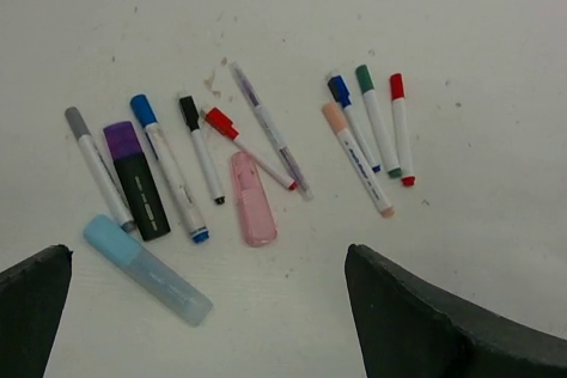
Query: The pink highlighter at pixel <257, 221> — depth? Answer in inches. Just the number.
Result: 15.7
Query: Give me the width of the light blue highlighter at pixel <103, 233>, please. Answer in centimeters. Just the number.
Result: 2.3
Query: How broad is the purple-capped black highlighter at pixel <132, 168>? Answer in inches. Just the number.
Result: 1.0
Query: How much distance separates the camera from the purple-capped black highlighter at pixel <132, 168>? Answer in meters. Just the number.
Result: 0.391
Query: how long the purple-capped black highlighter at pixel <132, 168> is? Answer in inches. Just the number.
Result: 4.2
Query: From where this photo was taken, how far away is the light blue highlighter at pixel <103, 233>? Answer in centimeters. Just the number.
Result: 36.7
